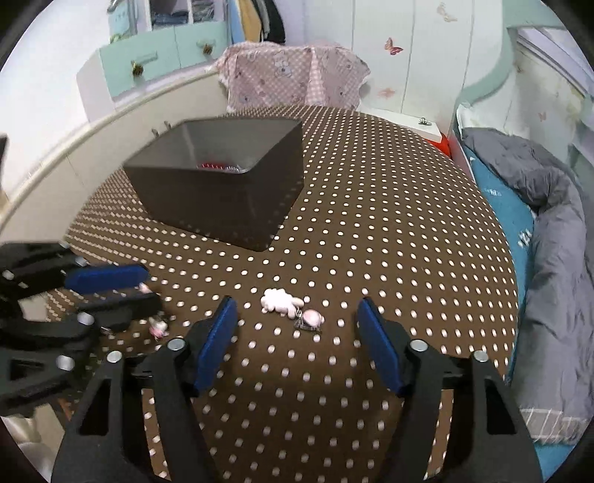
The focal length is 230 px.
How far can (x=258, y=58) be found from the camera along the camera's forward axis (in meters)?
0.775

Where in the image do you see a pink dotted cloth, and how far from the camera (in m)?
(293, 77), 0.797 m

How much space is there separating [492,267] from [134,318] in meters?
0.261

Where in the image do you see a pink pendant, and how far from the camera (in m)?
[281, 302], 0.131 m

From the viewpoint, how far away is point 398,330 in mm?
85

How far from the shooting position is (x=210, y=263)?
0.162 metres

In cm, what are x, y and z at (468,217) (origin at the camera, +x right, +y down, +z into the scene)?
(17.4, -2.5, 18.3)

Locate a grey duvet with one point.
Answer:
(549,222)

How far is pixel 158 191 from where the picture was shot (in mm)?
158

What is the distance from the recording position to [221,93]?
892 millimetres

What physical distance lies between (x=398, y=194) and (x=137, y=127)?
84.8 centimetres

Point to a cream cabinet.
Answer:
[74,148]

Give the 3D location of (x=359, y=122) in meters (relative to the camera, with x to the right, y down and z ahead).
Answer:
(0.102, -0.193, 0.325)

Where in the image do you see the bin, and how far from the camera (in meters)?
(222,178), 0.123 meters

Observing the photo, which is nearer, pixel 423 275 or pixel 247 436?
pixel 247 436

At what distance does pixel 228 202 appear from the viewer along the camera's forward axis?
0.138m

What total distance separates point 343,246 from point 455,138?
1.457m

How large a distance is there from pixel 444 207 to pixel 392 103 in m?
1.509

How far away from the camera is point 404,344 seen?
7.6 centimetres

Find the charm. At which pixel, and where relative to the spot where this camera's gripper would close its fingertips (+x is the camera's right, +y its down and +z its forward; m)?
(159, 327), offset (-0.087, 0.017, -0.009)

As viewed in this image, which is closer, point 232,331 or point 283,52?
point 232,331

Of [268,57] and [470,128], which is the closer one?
[268,57]

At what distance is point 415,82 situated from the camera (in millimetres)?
1086
